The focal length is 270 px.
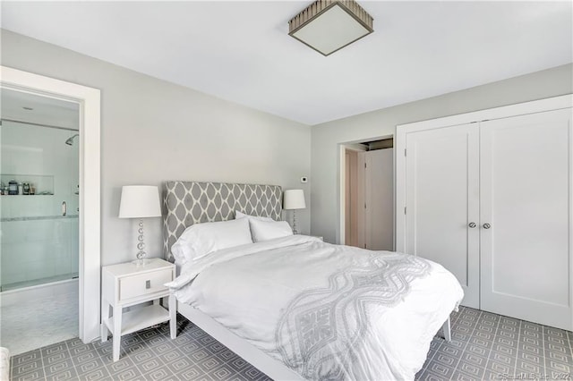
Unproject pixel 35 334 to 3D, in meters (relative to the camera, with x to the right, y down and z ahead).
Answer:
(-2.28, 1.31, 2.46)

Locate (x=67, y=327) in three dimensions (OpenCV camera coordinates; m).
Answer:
(-2.10, 1.32, 2.60)

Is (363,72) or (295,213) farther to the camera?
(295,213)

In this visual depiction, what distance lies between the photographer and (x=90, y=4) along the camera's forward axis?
1.76 m

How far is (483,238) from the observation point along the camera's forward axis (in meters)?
3.05

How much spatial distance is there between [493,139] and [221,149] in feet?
10.3

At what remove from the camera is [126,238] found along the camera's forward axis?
2.62 m

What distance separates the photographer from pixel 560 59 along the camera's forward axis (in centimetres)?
249

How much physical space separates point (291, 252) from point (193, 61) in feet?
6.58

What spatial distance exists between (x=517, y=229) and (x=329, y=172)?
8.22ft

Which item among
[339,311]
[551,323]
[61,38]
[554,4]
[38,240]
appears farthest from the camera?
[38,240]

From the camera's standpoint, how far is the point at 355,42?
2.21 metres

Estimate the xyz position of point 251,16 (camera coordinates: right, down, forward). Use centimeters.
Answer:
(-25, -121, 188)

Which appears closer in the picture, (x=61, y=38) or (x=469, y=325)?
(x=61, y=38)

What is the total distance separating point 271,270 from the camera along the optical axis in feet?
6.57

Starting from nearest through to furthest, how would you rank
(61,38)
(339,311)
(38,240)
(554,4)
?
(339,311) < (554,4) < (61,38) < (38,240)

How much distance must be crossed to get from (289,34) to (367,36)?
2.09 feet

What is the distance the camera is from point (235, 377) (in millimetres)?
1903

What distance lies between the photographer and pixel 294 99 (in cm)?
352

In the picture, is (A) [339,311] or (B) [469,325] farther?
(B) [469,325]

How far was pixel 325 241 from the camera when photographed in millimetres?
4551

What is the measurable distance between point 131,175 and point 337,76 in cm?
231

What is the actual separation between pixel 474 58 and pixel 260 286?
107 inches
